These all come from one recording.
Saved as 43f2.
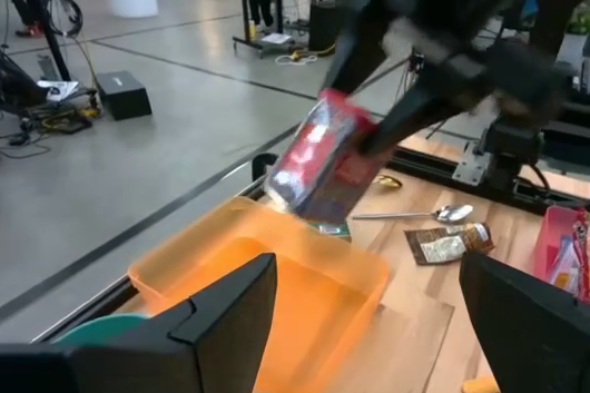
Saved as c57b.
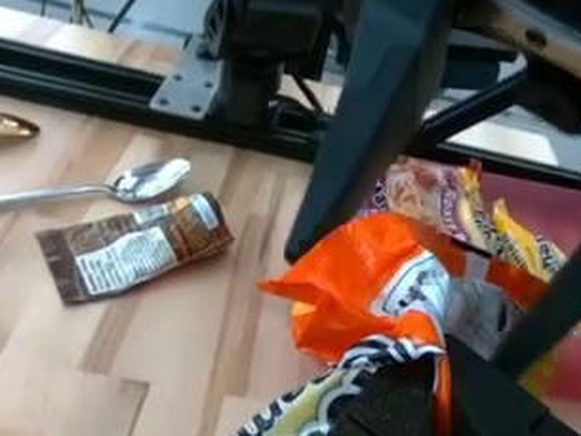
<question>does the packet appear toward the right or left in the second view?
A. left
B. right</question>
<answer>A</answer>
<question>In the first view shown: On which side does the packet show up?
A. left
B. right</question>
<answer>B</answer>
